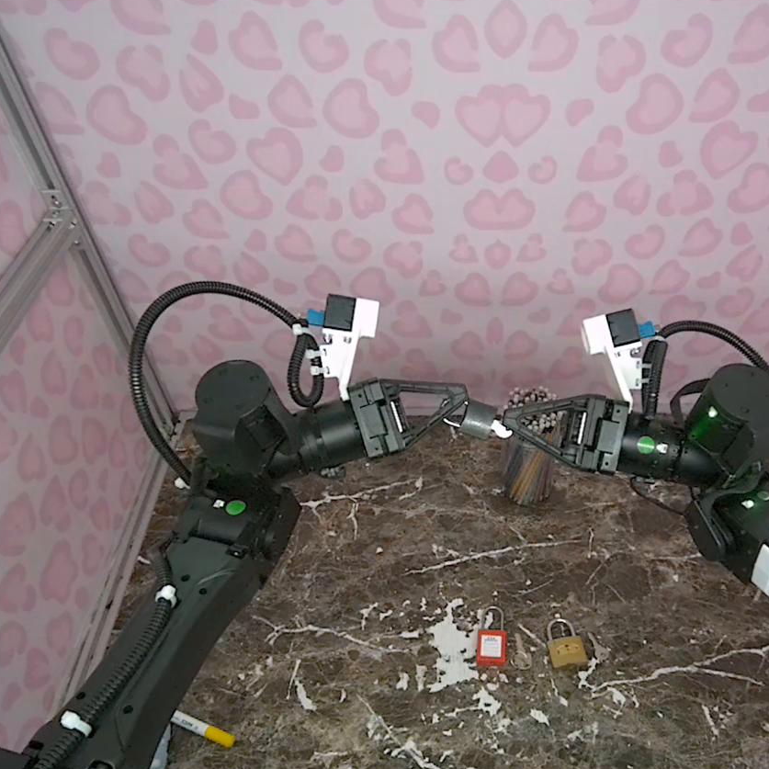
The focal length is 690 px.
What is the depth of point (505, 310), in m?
1.11
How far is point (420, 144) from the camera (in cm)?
91.4
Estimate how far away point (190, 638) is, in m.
0.49
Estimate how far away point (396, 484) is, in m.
1.13
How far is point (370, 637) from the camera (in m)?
0.95
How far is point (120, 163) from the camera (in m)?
0.93
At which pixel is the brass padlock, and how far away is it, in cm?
(567, 650), 92.9 cm
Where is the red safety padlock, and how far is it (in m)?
(493, 648), 0.926 m
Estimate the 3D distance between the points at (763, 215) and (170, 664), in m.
0.96
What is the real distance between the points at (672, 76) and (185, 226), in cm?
69.1
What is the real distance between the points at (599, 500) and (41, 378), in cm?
83.0
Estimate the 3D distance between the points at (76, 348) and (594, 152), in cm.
78.9
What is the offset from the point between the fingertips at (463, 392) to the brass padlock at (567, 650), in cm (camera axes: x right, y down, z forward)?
14.2, 31.3, 30.4
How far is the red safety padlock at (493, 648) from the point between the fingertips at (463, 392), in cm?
43.4
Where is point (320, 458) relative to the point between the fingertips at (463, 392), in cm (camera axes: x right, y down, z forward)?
-12.3, 6.0, -3.4
